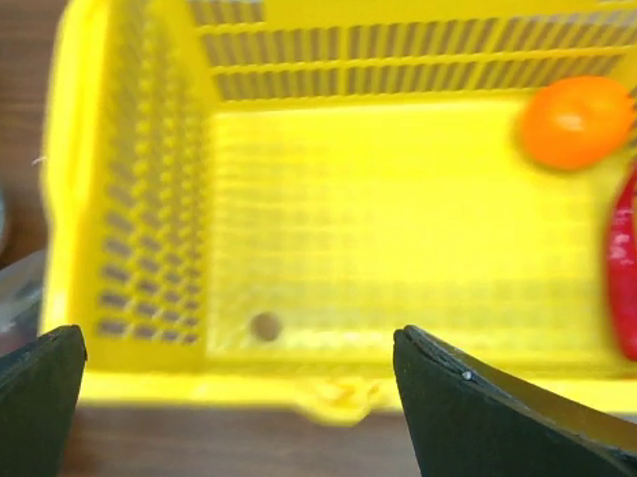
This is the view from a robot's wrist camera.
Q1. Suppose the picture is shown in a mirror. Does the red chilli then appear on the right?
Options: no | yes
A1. no

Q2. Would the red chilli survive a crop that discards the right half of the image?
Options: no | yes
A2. no

